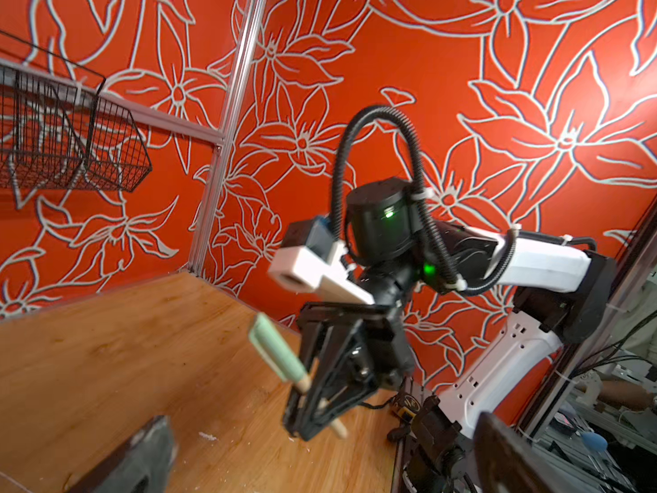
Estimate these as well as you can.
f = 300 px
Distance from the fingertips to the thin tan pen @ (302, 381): 0.138 meters.
